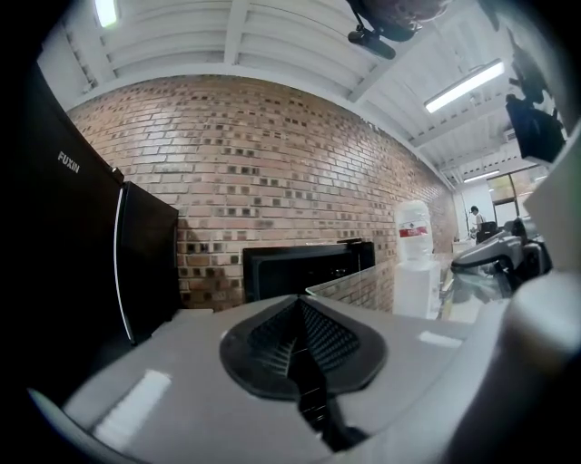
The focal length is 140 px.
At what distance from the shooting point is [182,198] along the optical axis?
1.815 ft

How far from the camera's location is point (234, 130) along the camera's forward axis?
0.668 m

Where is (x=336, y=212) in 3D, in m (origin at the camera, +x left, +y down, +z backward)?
(-0.285, -0.116, -0.854)

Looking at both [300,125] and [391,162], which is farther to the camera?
[391,162]

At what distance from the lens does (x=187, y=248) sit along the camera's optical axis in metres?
0.546

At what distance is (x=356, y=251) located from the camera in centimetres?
42.0

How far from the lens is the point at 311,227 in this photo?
0.780 metres

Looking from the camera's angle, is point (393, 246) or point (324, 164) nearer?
point (324, 164)

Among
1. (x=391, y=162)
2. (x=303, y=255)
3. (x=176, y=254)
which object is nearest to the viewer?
(x=303, y=255)

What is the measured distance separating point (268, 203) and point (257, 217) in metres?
0.093

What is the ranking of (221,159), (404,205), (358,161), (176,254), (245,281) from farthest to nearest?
1. (358,161)
2. (404,205)
3. (221,159)
4. (176,254)
5. (245,281)

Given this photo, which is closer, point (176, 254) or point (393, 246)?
point (176, 254)

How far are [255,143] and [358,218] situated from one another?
833 mm

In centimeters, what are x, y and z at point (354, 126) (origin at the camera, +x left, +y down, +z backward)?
(-60.0, -100.5, -106.4)

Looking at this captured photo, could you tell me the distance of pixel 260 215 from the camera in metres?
0.685

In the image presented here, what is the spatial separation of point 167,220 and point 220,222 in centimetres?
23.3

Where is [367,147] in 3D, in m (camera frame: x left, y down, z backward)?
(-0.708, -0.788, -1.081)

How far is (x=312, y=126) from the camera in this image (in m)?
0.873

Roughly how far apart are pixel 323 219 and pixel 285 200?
10.17 inches

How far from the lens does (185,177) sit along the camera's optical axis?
56.2 cm

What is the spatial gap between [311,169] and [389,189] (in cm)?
86.7

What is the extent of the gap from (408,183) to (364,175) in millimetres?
903

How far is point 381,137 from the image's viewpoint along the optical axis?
4.056ft
